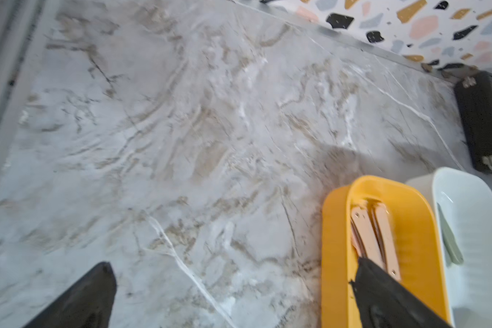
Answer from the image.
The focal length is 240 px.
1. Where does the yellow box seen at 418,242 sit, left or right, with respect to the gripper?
right
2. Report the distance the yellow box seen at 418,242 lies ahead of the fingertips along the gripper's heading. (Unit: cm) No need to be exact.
18
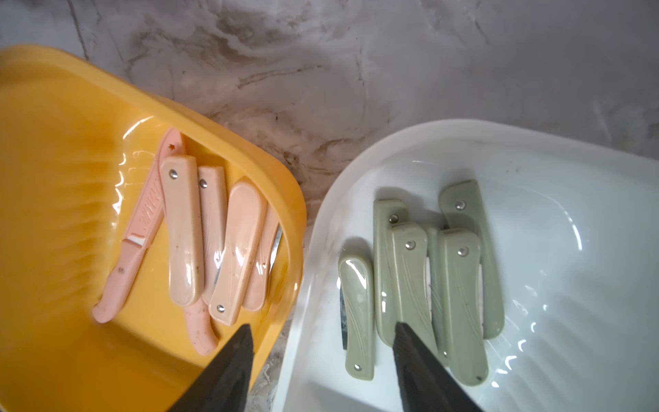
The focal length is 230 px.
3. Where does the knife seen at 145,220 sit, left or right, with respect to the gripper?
left
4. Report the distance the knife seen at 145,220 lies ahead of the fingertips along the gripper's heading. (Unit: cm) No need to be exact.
8
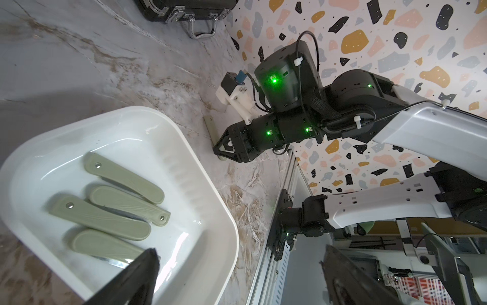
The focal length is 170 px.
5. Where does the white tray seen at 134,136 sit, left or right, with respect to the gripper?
left
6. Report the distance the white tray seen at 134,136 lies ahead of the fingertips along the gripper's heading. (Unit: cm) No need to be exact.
16
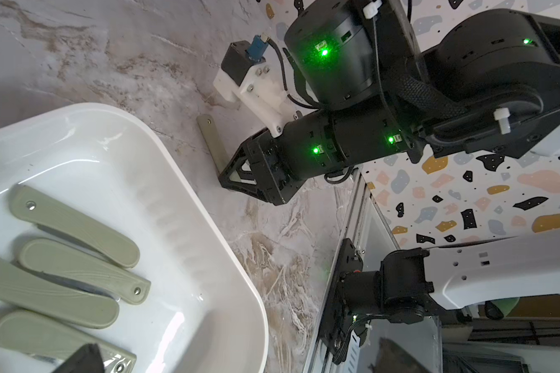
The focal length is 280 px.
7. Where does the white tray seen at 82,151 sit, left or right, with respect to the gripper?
left
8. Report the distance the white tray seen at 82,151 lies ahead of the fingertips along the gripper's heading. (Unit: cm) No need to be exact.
16
